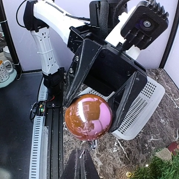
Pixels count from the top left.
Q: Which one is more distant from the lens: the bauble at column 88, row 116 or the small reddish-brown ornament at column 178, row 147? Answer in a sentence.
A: The farther one is the small reddish-brown ornament.
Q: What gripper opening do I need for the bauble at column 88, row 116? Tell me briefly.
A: Maybe 4.5 cm.
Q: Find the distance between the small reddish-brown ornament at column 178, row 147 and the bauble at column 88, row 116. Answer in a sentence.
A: It comes to 54.9 cm.
